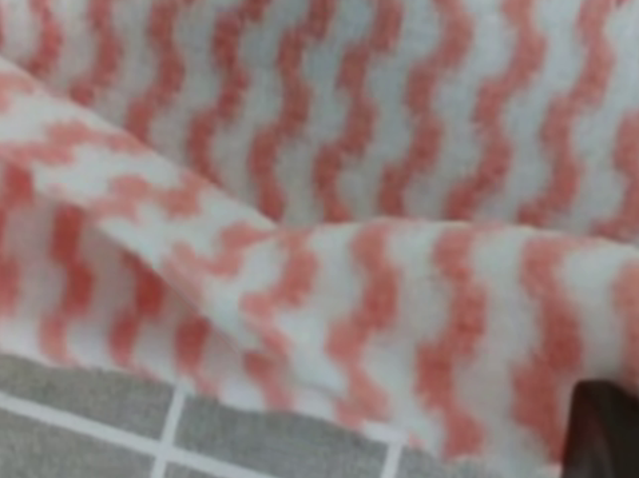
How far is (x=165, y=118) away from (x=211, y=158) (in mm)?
14

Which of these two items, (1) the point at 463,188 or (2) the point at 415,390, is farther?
(1) the point at 463,188

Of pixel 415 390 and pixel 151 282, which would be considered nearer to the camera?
pixel 415 390

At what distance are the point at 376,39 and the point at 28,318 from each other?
0.304 feet

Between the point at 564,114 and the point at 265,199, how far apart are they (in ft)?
0.208

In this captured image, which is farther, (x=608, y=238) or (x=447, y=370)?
(x=608, y=238)

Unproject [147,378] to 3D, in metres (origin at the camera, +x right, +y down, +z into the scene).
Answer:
(-0.037, 0.030, 0.174)

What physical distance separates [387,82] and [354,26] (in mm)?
14

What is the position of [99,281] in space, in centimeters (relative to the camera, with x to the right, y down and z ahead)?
(-4.5, 0.9, 16.5)

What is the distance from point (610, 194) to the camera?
6.43 inches

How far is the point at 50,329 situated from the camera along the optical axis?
0.545ft

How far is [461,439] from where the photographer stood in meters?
0.130

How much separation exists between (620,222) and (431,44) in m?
0.053

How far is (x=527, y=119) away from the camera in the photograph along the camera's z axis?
6.58 inches

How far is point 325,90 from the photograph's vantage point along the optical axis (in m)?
0.174

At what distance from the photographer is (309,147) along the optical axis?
173mm

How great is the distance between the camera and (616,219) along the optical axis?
0.162 metres

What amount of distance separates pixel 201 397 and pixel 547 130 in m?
0.091

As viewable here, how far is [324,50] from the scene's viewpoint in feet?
0.573

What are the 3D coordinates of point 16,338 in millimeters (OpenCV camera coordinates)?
(-63, 21, 168)

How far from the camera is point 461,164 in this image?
0.551ft
